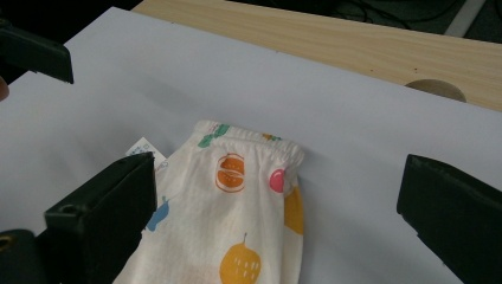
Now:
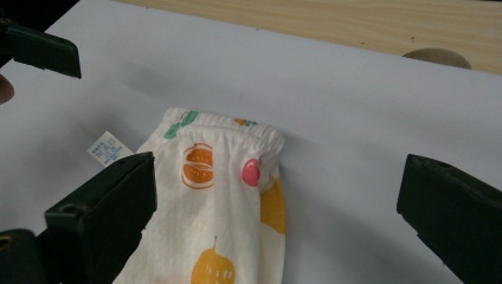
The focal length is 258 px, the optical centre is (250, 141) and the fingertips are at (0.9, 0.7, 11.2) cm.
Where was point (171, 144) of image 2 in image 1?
[205, 153]
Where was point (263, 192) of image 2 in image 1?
[284, 197]
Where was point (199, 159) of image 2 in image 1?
[230, 166]
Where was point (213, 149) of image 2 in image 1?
[245, 159]
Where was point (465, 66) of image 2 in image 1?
[461, 98]
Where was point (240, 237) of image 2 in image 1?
[267, 234]
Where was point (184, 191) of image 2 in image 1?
[217, 193]
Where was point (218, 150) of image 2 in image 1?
[249, 160]
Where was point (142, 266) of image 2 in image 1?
[178, 257]
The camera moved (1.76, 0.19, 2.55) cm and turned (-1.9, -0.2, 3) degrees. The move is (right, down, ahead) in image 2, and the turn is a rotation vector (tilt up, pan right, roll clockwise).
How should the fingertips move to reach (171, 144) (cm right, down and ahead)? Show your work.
Same point in image 1: (205, 153)
Lens distortion: small
Corrected for the turn = (205, 153) rotated by (1.9, 0.2, -3) degrees = (206, 147)
Shift in x = 206 − 171 = 35 px
Pixels from centre = 206 − 250 = -44 px
Depth = (focal length × move right − pixels from centre × move ahead) / shift = (258 × 1.76 − (-44) × 2.55) / 35 = (454.08 − (-112.2)) / 35 = 566.28 / 35 = 16.2 cm
Right of the camera = (x − centre x) × depth / focal length = (171 − 250) × 16.2 / 258 = -5.0 cm
Down from the camera = (y − centre y) × depth / focal length = (144 − 141) × 16.2 / 258 = 0.2 cm
Offset = (right, down, depth) − fingertips = (-5.0, 0.2, 16.2) − (0.9, 0.7, 11.2) = (-5.9, -0.5, 5.0) cm
Between the fingers? no
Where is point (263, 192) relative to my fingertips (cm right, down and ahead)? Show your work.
Same point in image 1: (284, 197)
Lens distortion: small
Corrected for the turn = (284, 197) rotated by (1.9, 0.2, -3) degrees = (287, 186)
Shift in x = 287 − 263 = 24 px
Pixels from centre = 287 − 250 = 37 px
Depth = (focal length × move right − pixels from centre × move ahead) / shift = (258 × 1.76 − 37 × 2.55) / 24 = (454.08 − 94.35) / 24 = 359.73 / 24 = 15.0 cm
Right of the camera = (x − centre x) × depth / focal length = (263 − 250) × 15.0 / 258 = 0.8 cm
Down from the camera = (y − centre y) × depth / focal length = (192 − 141) × 15.0 / 258 = 3.0 cm
Offset = (right, down, depth) − fingertips = (0.8, 3.0, 15.0) − (0.9, 0.7, 11.2) = (-0.1, 2.3, 3.8) cm
Between the fingers? no
